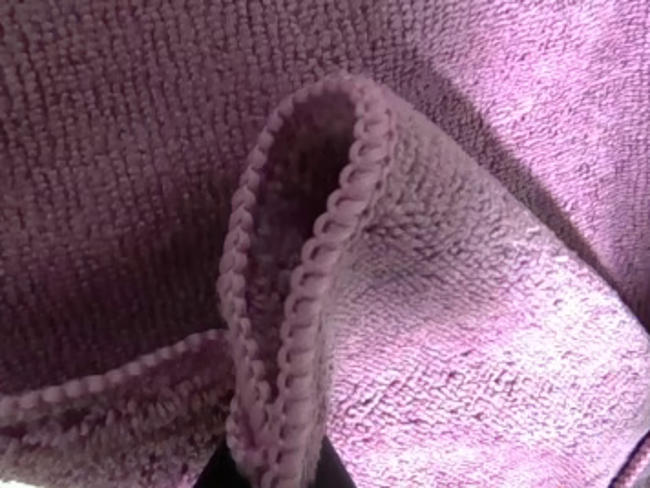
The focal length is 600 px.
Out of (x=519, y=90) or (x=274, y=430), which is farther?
(x=519, y=90)

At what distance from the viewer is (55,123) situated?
0.257ft

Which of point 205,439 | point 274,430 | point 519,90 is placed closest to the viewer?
point 274,430

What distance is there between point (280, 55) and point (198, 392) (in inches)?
2.13

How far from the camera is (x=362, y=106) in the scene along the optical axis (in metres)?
0.09

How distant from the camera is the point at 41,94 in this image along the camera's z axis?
76 mm

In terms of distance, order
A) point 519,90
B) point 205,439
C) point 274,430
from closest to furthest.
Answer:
point 274,430, point 205,439, point 519,90

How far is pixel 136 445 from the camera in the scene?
0.298 feet

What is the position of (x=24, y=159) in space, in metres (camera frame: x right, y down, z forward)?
(-0.041, -0.012, 0.078)

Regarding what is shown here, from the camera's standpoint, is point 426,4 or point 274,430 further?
point 426,4

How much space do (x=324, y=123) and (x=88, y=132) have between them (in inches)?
1.37

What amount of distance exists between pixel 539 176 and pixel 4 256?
10.3 cm

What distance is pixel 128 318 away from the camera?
92mm

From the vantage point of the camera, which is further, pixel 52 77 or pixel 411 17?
pixel 411 17

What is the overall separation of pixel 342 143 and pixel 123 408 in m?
0.05

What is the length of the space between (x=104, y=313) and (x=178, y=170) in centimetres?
2.5

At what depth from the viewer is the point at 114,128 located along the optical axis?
0.08 meters

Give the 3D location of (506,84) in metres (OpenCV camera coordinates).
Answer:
(0.034, -0.030, 0.116)

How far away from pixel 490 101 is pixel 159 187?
0.213ft

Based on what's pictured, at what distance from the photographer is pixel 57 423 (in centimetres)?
8.5

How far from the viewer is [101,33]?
0.08 metres

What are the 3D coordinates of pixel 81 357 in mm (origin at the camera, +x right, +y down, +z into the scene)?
(-38, 18, 90)

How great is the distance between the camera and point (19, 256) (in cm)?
8.1
